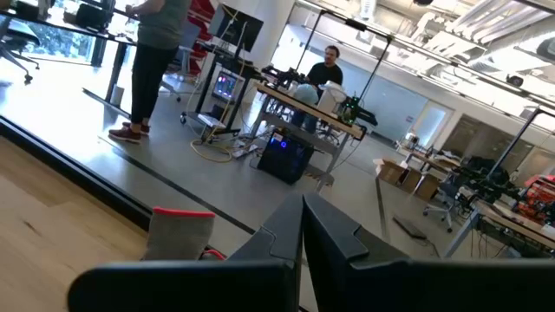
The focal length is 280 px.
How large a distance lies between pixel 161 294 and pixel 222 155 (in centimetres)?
319.7

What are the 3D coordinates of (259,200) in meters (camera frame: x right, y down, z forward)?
(-0.165, 0.408, 2.598)

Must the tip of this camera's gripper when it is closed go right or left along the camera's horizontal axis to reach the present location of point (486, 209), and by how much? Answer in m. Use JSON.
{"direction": "right", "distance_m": 2.049}

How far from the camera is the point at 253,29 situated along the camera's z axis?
2.863 metres

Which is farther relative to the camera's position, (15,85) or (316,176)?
(316,176)

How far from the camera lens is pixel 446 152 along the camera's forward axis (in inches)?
198.12

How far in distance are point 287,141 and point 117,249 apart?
283.4 cm

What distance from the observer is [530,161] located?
409.7cm

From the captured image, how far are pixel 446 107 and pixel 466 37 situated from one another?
1.278 metres

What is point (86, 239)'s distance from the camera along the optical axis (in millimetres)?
328

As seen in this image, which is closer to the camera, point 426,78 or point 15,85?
point 15,85

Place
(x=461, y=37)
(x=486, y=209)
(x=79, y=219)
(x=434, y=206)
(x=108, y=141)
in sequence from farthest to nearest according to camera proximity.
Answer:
(x=434, y=206) > (x=461, y=37) > (x=486, y=209) > (x=108, y=141) > (x=79, y=219)

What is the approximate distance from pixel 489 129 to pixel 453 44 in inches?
62.97

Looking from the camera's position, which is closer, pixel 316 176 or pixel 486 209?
pixel 486 209

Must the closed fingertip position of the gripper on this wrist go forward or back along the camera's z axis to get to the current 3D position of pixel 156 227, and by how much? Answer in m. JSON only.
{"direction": "forward", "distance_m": 0.249}

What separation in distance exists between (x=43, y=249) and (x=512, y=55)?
5.332 metres

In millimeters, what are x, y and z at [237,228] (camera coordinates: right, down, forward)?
(-299, 531, 2074)

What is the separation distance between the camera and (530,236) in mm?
2562

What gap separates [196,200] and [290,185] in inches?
52.25

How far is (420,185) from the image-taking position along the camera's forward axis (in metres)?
5.173

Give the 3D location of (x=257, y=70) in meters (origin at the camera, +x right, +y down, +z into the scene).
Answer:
(-0.215, -0.936, 3.068)

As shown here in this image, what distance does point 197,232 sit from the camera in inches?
14.07

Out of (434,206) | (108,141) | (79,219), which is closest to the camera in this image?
(79,219)

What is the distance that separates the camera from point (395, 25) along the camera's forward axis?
4.960 metres

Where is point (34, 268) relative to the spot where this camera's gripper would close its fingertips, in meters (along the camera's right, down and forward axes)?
(-0.251, 0.092, 0.166)

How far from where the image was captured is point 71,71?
3.502 metres

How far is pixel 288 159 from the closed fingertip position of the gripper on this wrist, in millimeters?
3072
